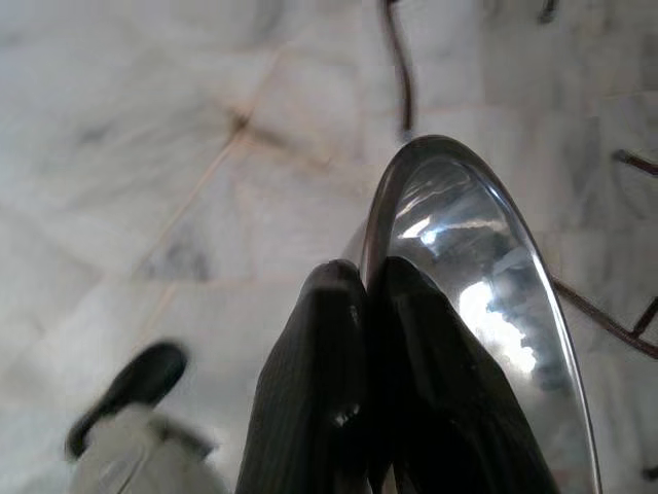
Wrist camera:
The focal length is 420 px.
Q1. what depth is pixel [183, 145] at
Measure in millimeters.
A1. 648

Q2. what depth is pixel [442, 218] at
Measure in millimeters.
A2. 173

Q3. what depth is pixel [464, 84] at
Measure in millimeters.
A3. 851

Q4. what depth is pixel [141, 266] at
Measure in millimeters.
A4. 617

Q5. what depth is pixel [197, 174] at
Measure in millimeters.
A5. 653

Q6. what depth is pixel [153, 209] at
Measure in millimeters.
A6. 628

Q7. Estimate how far from the lens pixel [624, 438] is. Measure in millimeters.
A7. 965

Q8. distance from pixel [464, 84] to pixel [624, 438] (millimeters)?
A8. 886

